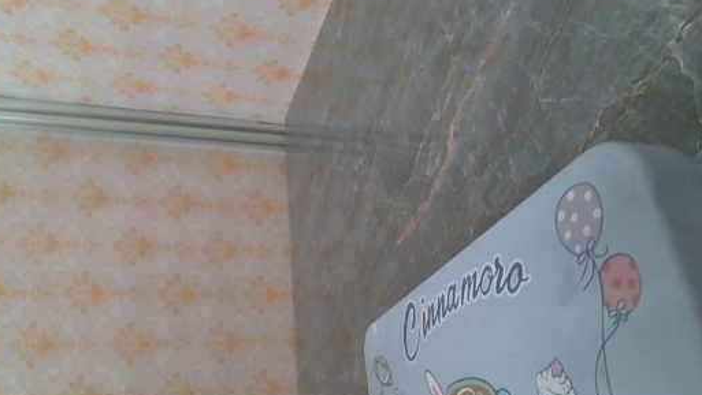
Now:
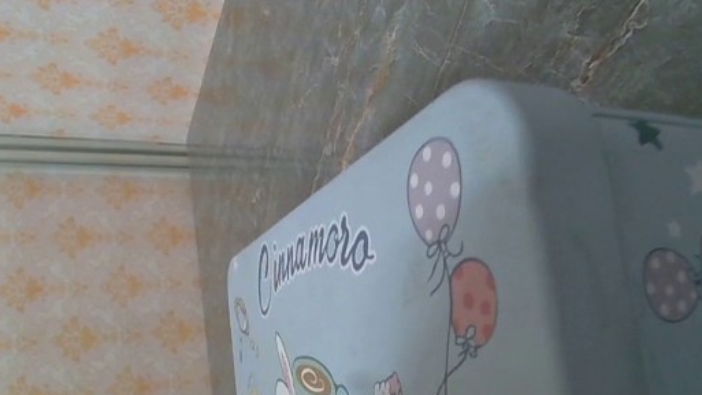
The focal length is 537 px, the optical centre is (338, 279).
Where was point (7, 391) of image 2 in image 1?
[118, 334]
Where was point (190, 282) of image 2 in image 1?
[279, 251]
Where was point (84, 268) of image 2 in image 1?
[187, 231]
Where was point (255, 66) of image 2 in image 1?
[365, 46]
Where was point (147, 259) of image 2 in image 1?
[242, 227]
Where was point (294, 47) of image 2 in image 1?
[409, 27]
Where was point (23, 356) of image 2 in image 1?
[133, 304]
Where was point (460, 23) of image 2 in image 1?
[572, 0]
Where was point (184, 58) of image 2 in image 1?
[292, 42]
